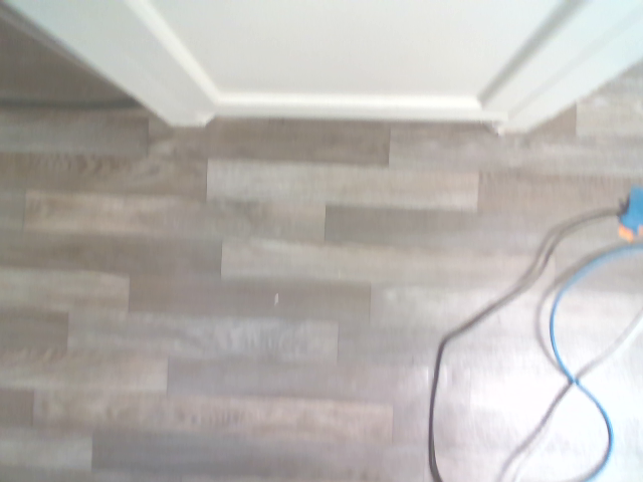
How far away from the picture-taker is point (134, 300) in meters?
1.009

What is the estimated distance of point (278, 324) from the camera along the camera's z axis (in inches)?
39.54

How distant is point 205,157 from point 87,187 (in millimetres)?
199

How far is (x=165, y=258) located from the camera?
1007mm

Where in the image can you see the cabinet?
(342, 44)

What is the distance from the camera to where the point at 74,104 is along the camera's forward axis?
39.56 inches

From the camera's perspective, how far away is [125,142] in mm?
1005

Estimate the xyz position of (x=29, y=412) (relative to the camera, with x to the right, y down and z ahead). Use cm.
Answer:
(-48.4, 29.2, 101.7)

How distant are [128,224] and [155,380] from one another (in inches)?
10.26

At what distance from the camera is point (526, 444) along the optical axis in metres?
0.998

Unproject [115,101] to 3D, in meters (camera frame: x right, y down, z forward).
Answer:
(-0.340, -0.219, 1.003)

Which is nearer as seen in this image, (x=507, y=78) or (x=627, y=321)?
(x=507, y=78)

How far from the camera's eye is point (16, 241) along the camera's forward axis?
1012 millimetres

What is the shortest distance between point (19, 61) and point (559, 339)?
98.8 cm

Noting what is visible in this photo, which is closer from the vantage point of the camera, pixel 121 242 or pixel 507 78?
pixel 507 78

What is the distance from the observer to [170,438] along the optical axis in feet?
3.315

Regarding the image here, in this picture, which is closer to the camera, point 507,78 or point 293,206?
point 507,78

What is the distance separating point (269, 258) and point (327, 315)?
5.26 inches
